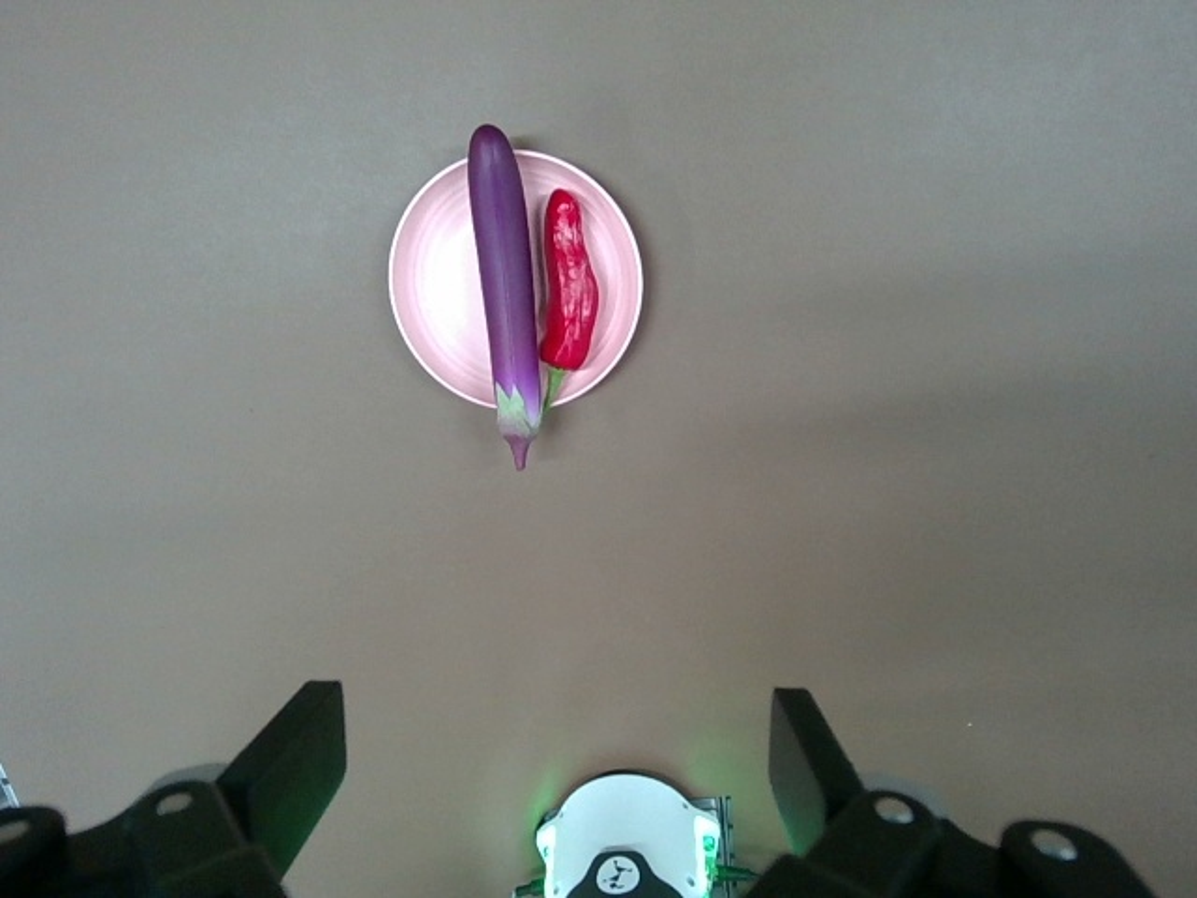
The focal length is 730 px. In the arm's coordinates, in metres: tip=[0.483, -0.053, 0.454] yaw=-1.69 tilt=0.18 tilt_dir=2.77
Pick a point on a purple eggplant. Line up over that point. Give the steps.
Purple eggplant: at (496, 188)
Where the gripper would land: (616, 385)
Offset right in the picture: about -0.081 m
Offset up in the picture: about 0.152 m
Picture right, in the arm's axes = (cos(yaw), sin(yaw)) = (cos(-1.69), sin(-1.69)) = (-0.119, -0.993)
Picture up, in the arm's axes = (-sin(yaw), cos(yaw)) = (0.993, -0.119)
Move = offset right * picture right + offset up * picture up = -0.081 * (-0.119, -0.993) + 0.152 * (0.993, -0.119) = (0.161, 0.062) m
Goal = tip + move = (0.483, -0.053) + (0.161, 0.062) = (0.644, 0.009) m
Length of the move = sqrt(0.161^2 + 0.062^2) = 0.173 m
Lined up already (within 0.02 m)? 0.173 >= 0.02, so no
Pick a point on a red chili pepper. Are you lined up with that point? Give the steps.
Red chili pepper: at (571, 275)
Where the gripper would land: (616, 385)
Offset right in the picture: about -0.031 m
Offset up in the picture: about 0.091 m
Picture right, in the arm's axes = (cos(yaw), sin(yaw)) = (cos(-1.69), sin(-1.69)) = (-0.119, -0.993)
Picture up, in the arm's axes = (-sin(yaw), cos(yaw)) = (0.993, -0.119)
Move = offset right * picture right + offset up * picture up = -0.031 * (-0.119, -0.993) + 0.091 * (0.993, -0.119) = (0.094, 0.020) m
Goal = tip + move = (0.483, -0.053) + (0.094, 0.020) = (0.577, -0.033) m
Length of the move = sqrt(0.094^2 + 0.020^2) = 0.096 m
Lined up (within 0.02 m)? 0.096 >= 0.02, so no
